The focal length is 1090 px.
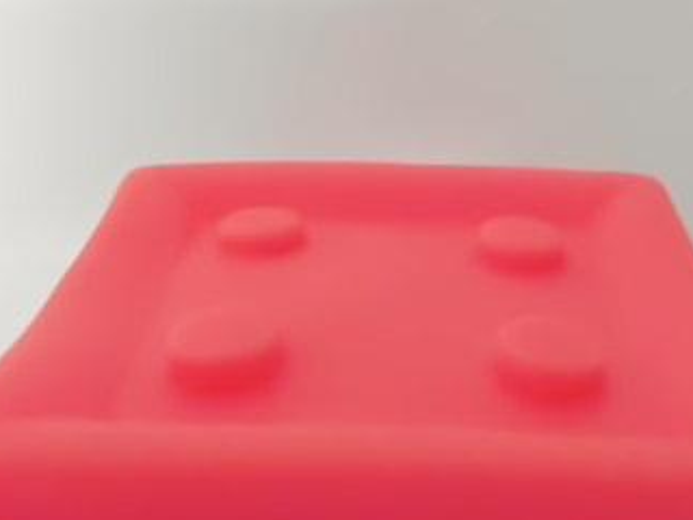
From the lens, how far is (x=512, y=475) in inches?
2.69

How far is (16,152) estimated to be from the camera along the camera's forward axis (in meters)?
0.164

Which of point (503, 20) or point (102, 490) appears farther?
point (503, 20)

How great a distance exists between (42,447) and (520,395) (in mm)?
31

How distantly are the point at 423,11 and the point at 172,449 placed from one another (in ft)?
0.322

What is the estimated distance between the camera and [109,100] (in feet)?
0.525

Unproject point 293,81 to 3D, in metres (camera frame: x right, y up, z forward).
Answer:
(-0.008, 0.026, 0.158)

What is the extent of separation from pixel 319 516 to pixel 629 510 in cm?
1.9

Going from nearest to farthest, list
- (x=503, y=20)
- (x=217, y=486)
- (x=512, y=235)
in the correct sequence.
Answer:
(x=217, y=486)
(x=512, y=235)
(x=503, y=20)

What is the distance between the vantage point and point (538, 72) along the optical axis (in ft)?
0.510

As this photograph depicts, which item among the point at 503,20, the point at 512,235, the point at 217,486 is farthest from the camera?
the point at 503,20

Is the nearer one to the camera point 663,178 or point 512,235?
point 512,235

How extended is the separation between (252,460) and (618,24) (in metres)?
0.105

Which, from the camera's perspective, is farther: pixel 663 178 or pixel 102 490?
pixel 663 178

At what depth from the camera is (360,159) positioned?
0.163 metres

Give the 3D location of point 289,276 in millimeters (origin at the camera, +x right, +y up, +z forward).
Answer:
(-5, -1, 89)

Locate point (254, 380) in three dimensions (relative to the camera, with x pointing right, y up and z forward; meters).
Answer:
(-0.006, -0.008, 0.075)

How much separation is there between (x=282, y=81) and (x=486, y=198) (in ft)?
0.210

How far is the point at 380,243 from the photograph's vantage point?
0.095 m

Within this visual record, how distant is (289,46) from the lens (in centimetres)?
15.6

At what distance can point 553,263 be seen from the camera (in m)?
0.091

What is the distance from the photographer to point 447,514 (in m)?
0.069
